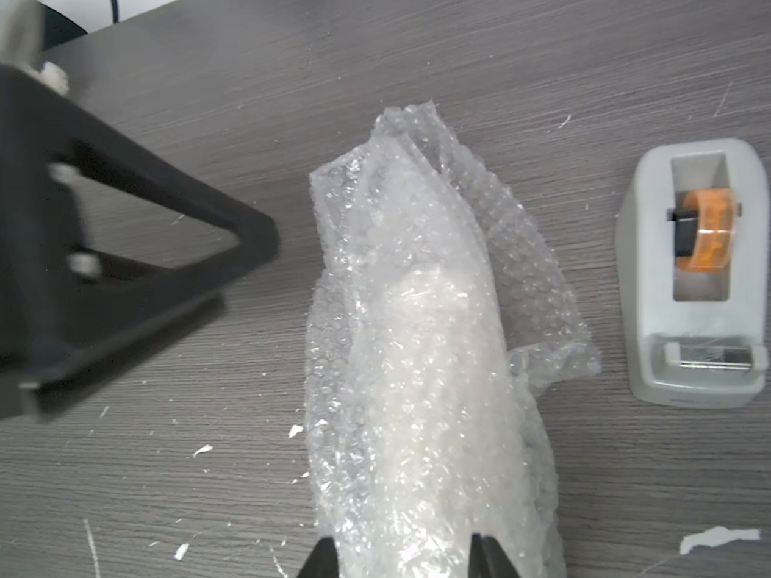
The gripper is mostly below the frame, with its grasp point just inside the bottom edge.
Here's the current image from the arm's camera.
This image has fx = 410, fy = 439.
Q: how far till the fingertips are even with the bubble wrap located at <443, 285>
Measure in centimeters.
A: Around 10.4 centimeters
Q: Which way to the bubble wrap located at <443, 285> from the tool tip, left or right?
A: Right
